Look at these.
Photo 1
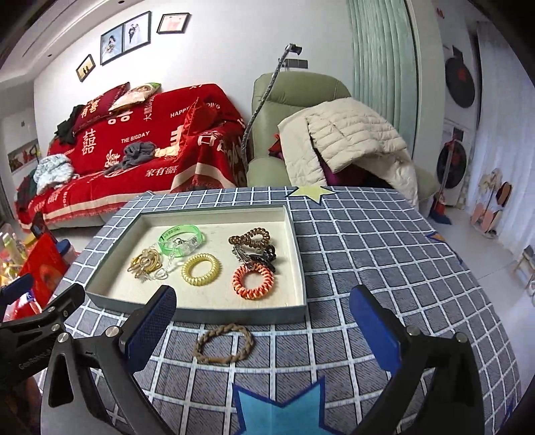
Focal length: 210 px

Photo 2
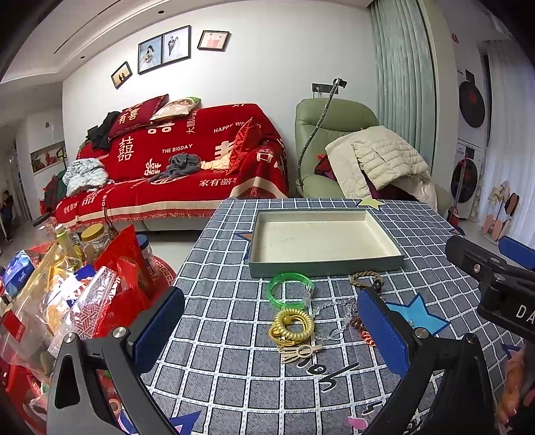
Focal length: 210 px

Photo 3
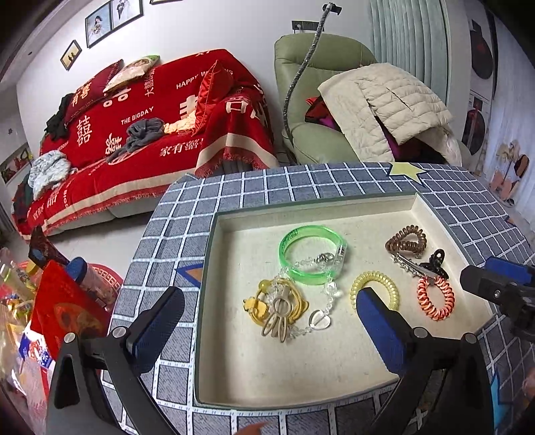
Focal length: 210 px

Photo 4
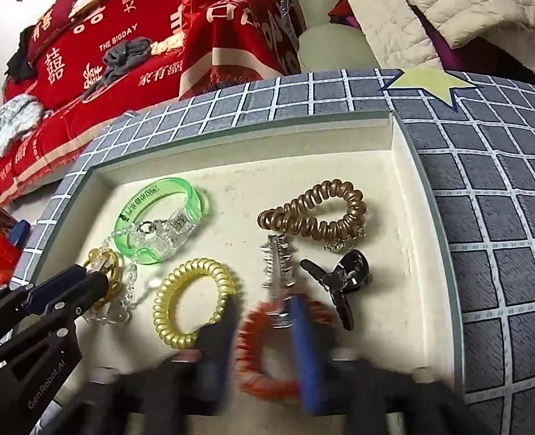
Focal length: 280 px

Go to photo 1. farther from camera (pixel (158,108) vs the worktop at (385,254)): Pixel (158,108).
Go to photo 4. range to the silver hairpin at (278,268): 145 mm.
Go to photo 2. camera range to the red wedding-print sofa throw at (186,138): 1604 mm.
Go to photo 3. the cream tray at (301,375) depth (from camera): 138 mm.
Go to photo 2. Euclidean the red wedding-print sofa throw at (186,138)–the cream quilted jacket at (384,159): 1575 mm.
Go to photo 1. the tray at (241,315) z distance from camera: 194 mm.
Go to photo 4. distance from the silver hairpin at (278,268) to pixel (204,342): 66 mm.
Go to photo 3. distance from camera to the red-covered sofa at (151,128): 1025 mm.
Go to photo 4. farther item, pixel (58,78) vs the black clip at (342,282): Pixel (58,78).
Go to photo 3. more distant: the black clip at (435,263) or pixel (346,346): The black clip at (435,263).
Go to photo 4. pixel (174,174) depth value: 243 mm.
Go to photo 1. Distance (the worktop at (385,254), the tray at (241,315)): 243 mm.
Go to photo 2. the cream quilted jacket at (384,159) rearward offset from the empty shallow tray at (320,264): 439 mm.
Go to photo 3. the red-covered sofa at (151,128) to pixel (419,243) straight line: 1401 mm.
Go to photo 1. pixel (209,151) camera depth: 911 mm.
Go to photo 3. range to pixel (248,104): 712 mm.
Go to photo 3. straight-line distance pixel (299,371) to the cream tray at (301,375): 4 mm.
